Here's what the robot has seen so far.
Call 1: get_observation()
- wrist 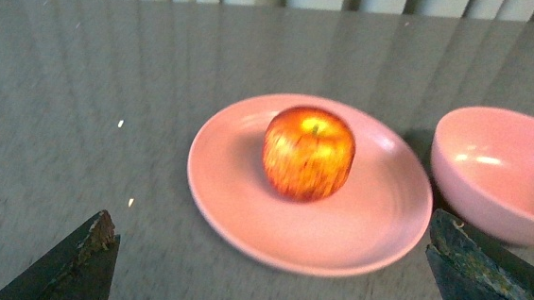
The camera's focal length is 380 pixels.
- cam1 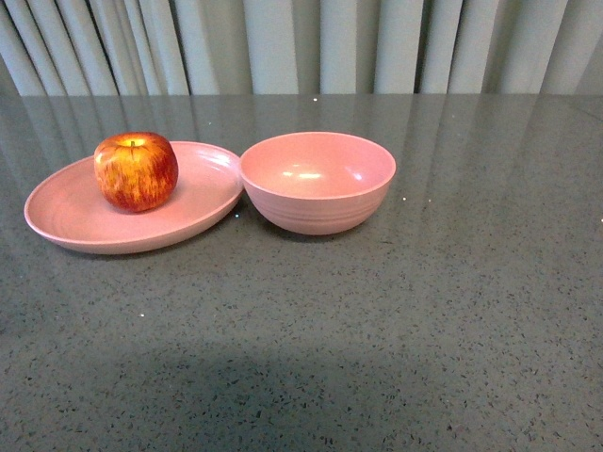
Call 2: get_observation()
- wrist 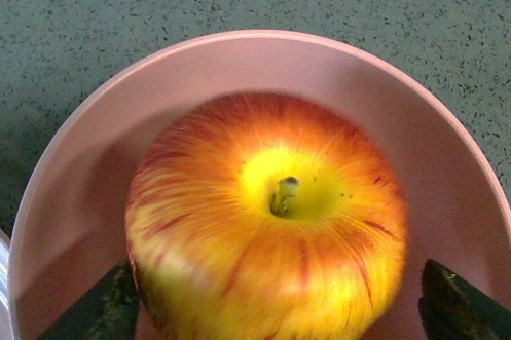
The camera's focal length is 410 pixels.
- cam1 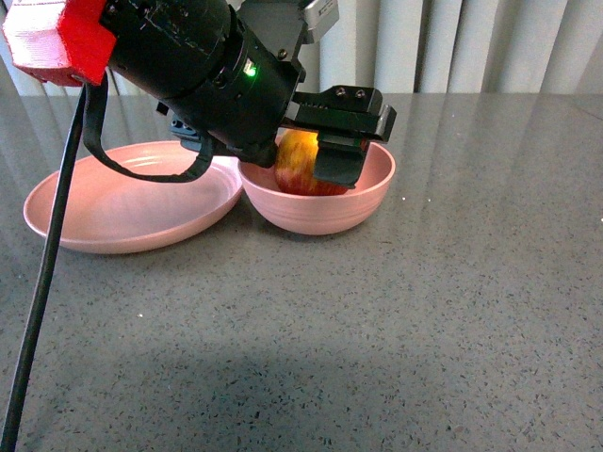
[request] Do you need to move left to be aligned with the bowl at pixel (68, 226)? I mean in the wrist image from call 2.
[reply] Yes
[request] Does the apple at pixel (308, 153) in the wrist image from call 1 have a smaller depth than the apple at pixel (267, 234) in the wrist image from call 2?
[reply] No
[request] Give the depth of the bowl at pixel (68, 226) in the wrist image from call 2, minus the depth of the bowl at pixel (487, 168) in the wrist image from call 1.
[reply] -8.9 inches
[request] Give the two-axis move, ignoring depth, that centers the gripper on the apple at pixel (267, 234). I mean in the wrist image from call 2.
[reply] 0.1 inches left and 0.6 inches up
